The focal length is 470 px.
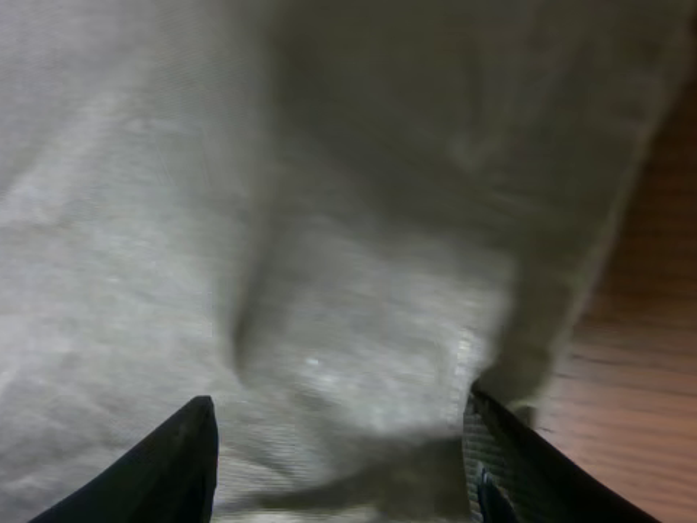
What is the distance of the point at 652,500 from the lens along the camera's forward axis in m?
0.105

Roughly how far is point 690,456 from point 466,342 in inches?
2.03

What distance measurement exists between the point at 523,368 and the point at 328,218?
5.0cm

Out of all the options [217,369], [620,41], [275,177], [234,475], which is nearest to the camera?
[620,41]

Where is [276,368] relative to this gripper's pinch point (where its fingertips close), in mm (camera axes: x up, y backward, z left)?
(9, -19, 15)

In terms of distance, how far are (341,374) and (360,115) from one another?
59 millimetres

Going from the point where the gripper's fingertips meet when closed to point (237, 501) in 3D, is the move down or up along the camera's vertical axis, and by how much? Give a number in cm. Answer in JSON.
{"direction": "down", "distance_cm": 4.0}

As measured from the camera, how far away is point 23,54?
0.088 m

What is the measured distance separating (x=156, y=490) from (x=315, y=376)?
52 millimetres

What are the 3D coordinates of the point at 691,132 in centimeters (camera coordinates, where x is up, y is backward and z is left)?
(1.9, -6.9, -5.0)

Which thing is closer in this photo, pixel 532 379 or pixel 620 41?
pixel 620 41

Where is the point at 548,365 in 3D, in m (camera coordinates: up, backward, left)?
(-0.021, -0.095, -0.040)

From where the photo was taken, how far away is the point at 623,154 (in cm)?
7.3

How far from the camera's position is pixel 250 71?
0.262 feet

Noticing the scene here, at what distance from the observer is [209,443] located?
89 millimetres

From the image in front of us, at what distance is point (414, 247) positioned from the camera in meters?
0.089

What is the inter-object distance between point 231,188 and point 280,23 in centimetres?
3.2

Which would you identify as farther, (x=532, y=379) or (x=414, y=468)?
(x=414, y=468)

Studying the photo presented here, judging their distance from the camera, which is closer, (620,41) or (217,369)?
(620,41)

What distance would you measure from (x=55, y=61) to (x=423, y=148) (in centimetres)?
7.1

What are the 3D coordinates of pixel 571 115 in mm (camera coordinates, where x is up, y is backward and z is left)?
(22, -72, -34)

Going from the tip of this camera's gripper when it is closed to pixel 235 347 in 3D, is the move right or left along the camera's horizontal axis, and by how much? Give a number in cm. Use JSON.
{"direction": "left", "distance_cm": 2.5}

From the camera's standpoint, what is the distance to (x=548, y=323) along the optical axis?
0.296 feet

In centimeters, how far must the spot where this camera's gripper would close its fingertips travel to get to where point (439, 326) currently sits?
3.0

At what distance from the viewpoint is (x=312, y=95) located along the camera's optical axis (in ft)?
0.261

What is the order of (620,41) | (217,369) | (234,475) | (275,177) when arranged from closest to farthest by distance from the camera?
(620,41)
(275,177)
(217,369)
(234,475)

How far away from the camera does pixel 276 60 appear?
0.078m
